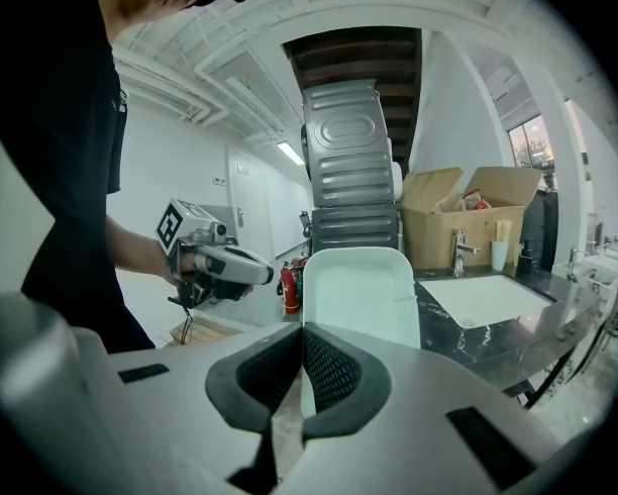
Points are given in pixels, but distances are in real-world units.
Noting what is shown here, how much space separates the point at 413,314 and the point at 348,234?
2.641ft

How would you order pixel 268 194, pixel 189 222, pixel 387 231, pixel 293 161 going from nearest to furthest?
pixel 189 222 < pixel 387 231 < pixel 268 194 < pixel 293 161

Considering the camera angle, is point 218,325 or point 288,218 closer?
point 218,325

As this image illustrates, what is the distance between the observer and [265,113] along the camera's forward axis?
1690mm

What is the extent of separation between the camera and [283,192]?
3.61m

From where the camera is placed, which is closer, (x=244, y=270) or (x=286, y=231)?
(x=244, y=270)

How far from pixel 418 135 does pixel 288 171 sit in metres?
3.13

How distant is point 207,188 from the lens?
167.0cm

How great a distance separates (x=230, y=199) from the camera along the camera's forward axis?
2077mm

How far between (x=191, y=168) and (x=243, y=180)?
978mm

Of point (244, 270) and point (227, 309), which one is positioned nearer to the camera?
point (244, 270)

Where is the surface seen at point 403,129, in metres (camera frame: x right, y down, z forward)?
(1.238, -1.542, 1.514)

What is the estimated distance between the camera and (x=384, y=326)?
0.394 ft

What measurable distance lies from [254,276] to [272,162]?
11.877 feet

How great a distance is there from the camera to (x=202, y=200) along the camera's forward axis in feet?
5.29

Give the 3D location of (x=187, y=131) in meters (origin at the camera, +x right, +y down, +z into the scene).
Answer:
(-1.460, -1.396, 1.267)

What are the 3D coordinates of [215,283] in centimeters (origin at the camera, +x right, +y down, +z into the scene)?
(-15.5, 6.0, 22.7)

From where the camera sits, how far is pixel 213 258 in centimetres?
17.5

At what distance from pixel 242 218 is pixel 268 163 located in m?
1.52

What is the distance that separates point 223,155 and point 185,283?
2456mm

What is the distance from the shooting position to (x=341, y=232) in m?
0.90

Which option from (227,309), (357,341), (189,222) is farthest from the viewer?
(227,309)

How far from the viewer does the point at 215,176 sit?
178.3cm
